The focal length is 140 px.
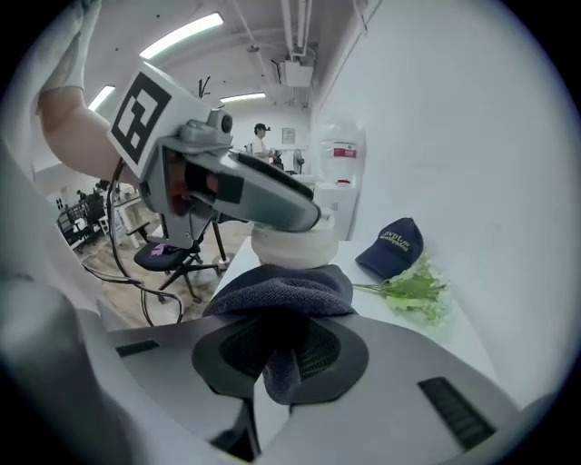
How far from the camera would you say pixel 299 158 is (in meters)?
3.79

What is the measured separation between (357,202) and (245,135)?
4.53 metres

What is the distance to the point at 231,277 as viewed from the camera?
1.024 feet

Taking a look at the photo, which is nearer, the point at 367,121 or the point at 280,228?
the point at 280,228

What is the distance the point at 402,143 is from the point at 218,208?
30.67 inches

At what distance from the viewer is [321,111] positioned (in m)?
2.06

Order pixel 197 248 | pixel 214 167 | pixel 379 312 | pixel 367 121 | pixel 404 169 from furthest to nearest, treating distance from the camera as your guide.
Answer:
pixel 197 248 > pixel 367 121 > pixel 404 169 > pixel 379 312 > pixel 214 167

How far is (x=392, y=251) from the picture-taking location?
0.31 m

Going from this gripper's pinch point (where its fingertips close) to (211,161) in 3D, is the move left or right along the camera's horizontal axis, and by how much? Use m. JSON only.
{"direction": "left", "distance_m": 0.046}

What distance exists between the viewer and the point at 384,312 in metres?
0.23

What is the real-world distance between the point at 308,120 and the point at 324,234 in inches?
198.15

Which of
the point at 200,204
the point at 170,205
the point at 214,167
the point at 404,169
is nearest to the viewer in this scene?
the point at 214,167

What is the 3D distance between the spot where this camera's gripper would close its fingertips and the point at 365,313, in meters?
0.23

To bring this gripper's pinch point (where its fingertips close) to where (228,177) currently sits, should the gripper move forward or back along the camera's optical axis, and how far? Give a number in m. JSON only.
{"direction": "back", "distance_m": 0.026}

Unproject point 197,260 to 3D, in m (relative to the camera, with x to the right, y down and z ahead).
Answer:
(-1.075, 0.305, 1.371)

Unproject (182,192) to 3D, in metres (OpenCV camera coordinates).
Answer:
(-0.089, -0.034, 0.092)

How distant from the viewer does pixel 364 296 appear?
0.27 meters

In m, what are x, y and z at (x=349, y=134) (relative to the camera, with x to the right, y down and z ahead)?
(0.404, -0.686, 0.795)

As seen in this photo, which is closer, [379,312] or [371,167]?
[379,312]

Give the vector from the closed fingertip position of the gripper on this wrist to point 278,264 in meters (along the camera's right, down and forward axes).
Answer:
(-0.005, -0.026, 0.008)

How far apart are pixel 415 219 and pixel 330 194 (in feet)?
2.00

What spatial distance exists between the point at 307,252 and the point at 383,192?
0.77m

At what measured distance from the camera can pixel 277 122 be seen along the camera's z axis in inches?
143.19

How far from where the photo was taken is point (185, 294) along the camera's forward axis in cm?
107.9

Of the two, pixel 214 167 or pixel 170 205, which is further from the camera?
pixel 170 205

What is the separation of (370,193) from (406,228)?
0.55 m

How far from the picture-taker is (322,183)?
3.417ft
